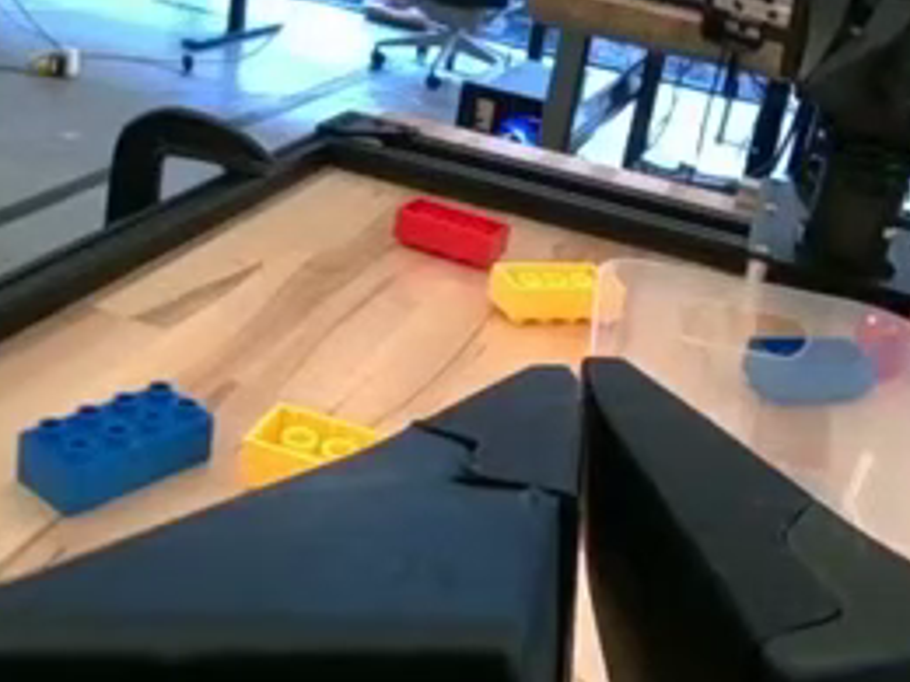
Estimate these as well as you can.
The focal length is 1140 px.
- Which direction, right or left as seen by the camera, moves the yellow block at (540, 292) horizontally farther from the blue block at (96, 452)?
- Right
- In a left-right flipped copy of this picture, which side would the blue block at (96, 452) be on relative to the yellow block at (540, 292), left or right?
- Right
